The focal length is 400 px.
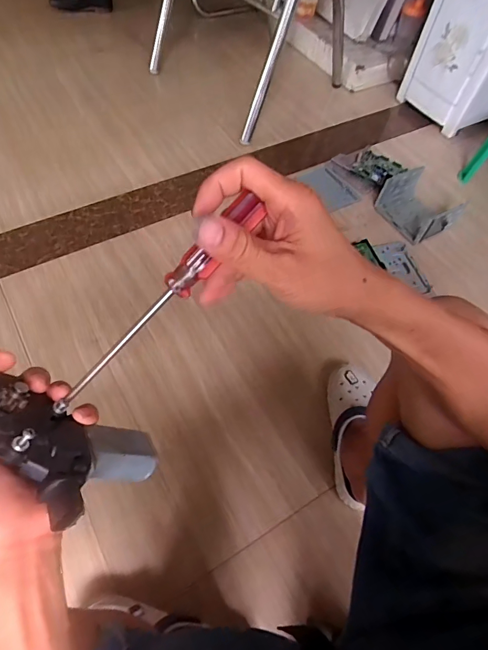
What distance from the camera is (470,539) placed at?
14.03 inches

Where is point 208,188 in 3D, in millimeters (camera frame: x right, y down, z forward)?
(-23, -87, 258)

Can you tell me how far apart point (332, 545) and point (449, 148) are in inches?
45.28

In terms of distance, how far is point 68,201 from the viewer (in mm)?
1110

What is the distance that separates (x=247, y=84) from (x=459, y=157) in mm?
723

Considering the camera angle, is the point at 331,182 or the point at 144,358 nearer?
the point at 144,358

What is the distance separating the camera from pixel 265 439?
80.7cm

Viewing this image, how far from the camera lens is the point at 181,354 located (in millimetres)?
894

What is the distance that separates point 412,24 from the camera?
128.1cm

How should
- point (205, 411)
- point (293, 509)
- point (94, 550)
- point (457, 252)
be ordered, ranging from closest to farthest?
point (94, 550), point (293, 509), point (205, 411), point (457, 252)

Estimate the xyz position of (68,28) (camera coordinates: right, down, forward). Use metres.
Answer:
(-0.672, -1.137, 1.546)

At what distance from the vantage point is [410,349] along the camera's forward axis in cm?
30.0

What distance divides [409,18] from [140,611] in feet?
5.586

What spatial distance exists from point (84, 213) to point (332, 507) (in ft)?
3.067

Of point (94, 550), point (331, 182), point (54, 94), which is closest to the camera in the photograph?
point (94, 550)

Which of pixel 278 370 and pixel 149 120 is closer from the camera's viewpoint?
pixel 278 370

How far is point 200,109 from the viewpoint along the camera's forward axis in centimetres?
133.0

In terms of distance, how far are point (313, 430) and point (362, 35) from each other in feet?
4.355

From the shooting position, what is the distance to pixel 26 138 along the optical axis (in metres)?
1.209

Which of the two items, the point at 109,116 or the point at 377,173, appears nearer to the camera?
the point at 377,173

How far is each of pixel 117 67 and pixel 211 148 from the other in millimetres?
561

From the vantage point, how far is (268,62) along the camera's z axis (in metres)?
1.095

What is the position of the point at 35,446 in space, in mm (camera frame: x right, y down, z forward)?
(-133, 78, 258)
